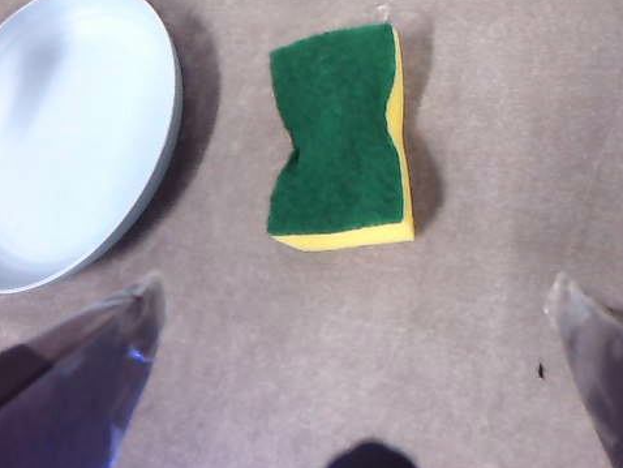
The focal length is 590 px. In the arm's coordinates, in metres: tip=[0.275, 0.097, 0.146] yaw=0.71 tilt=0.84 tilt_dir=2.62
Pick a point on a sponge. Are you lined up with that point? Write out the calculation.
Sponge: pixel (342, 192)
Spot straight below the gripper: (469, 359)
Error right in the image: about -0.047 m
Error up in the image: about 0.069 m
Image right, in the arm's axes = (cos(yaw), sin(yaw)) = (cos(0.71), sin(0.71)) = (0.758, 0.652)
Image up, in the arm's axes = (-sin(yaw), cos(yaw)) = (-0.652, 0.758)
Move = error right * image right + error up * image up = -0.047 * (0.758, 0.652) + 0.069 * (-0.652, 0.758) = (-0.081, 0.022) m
Target = tip + move = (0.275, 0.097) + (-0.081, 0.022) = (0.194, 0.119) m
Distance to move = sqrt((-0.081)^2 + 0.022^2) = 0.084 m
Lined up (within 0.02 m)? 0.084 >= 0.02, so no
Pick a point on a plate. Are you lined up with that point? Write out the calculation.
Plate: pixel (60, 115)
Spot straight below the gripper: (469, 359)
Error right in the image: about -0.254 m
Error up in the image: about 0.157 m
Image right, in the arm's axes = (cos(yaw), sin(yaw)) = (cos(0.71), sin(0.71)) = (0.758, 0.652)
Image up, in the arm's axes = (-sin(yaw), cos(yaw)) = (-0.652, 0.758)
Move = error right * image right + error up * image up = -0.254 * (0.758, 0.652) + 0.157 * (-0.652, 0.758) = (-0.295, -0.047) m
Target = tip + move = (0.275, 0.097) + (-0.295, -0.047) = (-0.020, 0.050) m
Distance to move = sqrt((-0.295)^2 + (-0.047)^2) = 0.299 m
Lined up (within 0.02 m)? 0.299 >= 0.02, so no
